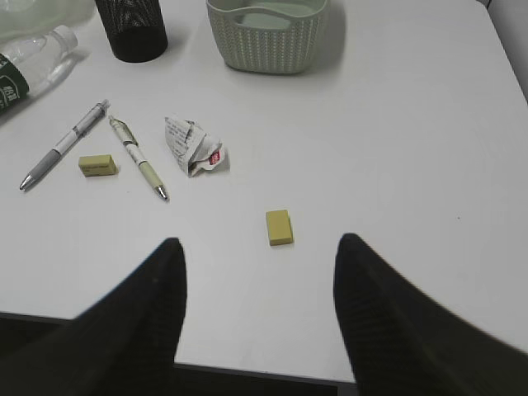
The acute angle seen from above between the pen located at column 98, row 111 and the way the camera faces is 26 deg.
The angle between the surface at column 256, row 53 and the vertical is 9 deg.
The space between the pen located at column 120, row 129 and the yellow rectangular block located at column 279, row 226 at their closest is 4.1 in.
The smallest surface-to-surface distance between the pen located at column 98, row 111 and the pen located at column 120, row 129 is 0.7 in.
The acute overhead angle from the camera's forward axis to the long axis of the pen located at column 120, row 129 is 32 deg.
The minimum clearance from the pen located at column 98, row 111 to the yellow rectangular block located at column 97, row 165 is 1.5 in.
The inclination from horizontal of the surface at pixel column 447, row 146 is 0 deg.
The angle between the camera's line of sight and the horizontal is 55 deg.
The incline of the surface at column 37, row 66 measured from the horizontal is 88 deg.
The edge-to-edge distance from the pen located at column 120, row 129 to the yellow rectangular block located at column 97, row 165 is 0.7 in.
